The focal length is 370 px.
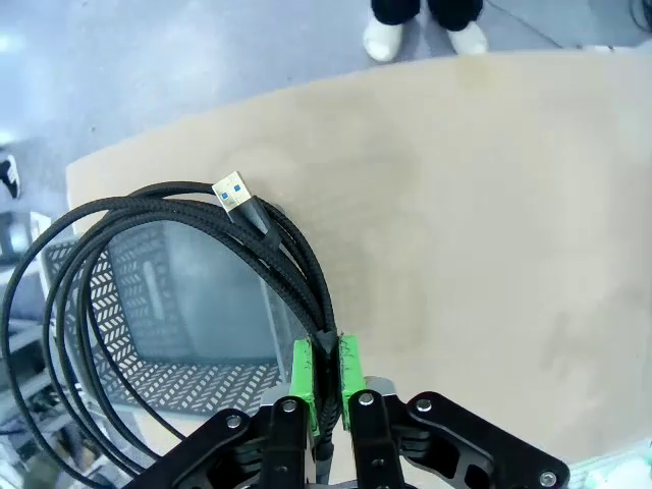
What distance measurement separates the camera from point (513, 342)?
408 millimetres

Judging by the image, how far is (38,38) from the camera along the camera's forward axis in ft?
4.348

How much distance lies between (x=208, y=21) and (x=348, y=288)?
4.228ft

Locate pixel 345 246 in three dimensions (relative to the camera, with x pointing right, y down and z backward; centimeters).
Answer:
(3.1, -0.7, -42.4)

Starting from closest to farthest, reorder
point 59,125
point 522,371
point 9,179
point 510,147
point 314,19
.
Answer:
point 510,147 < point 522,371 < point 314,19 < point 59,125 < point 9,179

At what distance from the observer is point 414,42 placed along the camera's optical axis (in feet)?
3.375

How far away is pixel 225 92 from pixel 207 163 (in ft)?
3.099

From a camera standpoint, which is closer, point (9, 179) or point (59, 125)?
point (59, 125)

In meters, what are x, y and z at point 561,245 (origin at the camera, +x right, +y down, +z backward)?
(0.293, -0.009, -0.380)

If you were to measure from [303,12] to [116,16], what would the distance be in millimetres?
883

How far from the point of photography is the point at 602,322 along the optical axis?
0.386 m

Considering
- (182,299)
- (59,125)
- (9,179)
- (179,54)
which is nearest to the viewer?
(182,299)

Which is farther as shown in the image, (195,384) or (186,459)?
(195,384)

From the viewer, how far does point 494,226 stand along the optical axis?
15.35 inches

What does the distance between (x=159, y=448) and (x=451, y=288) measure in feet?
1.800

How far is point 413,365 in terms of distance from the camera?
1.421 ft

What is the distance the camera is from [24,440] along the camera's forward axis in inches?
46.04

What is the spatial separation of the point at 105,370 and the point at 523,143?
618mm

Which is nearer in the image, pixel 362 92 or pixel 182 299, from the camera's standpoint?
pixel 362 92

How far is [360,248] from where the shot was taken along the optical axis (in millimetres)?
422

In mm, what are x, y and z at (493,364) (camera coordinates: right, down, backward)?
(220, 141, -417)

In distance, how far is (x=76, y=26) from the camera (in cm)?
127.6

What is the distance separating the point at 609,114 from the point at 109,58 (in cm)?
173.1
